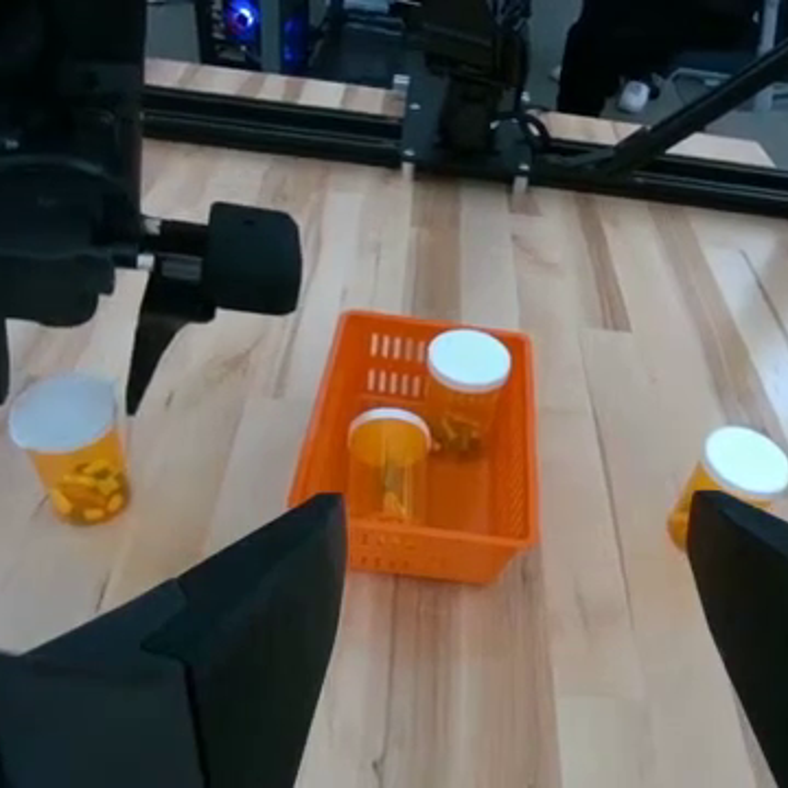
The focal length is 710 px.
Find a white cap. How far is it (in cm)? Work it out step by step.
Position in the image: (467, 357)
Edge pixels: (427, 361), (511, 361)
Size in pixels = 511 - 427 = 84 px
Physical size ≈ 4.5 cm
Depth = focal length * physical size / size in pixels = 710 * 4.5 / 84 = 38.0 cm
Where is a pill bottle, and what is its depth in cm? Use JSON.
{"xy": [64, 416], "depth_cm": 32.0}
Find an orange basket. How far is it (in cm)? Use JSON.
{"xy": [462, 548], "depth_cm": 32.7}
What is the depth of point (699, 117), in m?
0.646
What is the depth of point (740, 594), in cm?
9.0
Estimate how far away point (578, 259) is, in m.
0.606
